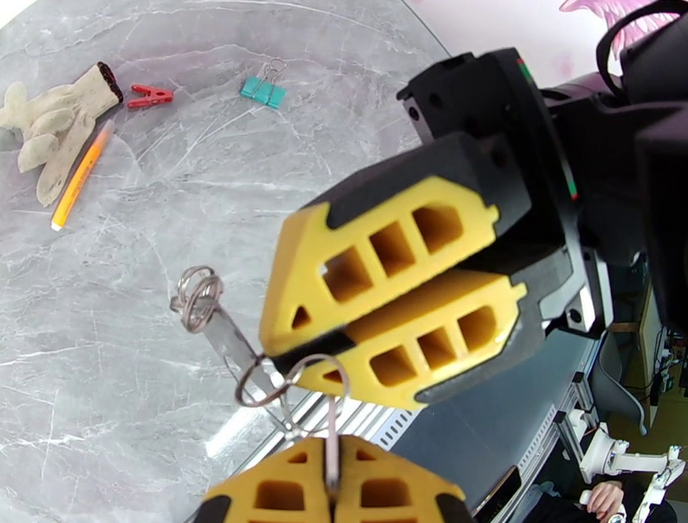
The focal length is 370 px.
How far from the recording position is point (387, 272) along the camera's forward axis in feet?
0.271

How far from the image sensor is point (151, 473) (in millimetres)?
313

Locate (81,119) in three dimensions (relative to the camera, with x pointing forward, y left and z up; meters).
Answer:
(0.290, 0.286, 0.158)

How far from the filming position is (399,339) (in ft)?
0.276

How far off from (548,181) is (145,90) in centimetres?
41.6

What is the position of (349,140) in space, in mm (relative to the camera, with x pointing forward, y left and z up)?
(458, -8, 158)

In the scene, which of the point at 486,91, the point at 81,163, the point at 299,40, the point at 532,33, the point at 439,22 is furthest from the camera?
the point at 439,22

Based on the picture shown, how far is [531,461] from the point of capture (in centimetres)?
59.3

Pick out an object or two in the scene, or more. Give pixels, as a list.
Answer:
- keys [225,330]

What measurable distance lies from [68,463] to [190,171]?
37.5 cm

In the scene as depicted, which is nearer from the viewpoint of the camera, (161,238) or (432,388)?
(432,388)

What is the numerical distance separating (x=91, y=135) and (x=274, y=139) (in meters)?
0.223

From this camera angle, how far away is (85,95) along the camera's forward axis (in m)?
0.294

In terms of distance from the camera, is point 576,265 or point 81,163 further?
point 81,163

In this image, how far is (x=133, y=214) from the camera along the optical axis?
334mm

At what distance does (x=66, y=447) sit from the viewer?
0.880ft

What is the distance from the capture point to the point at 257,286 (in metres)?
0.392

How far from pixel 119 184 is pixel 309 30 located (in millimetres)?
338
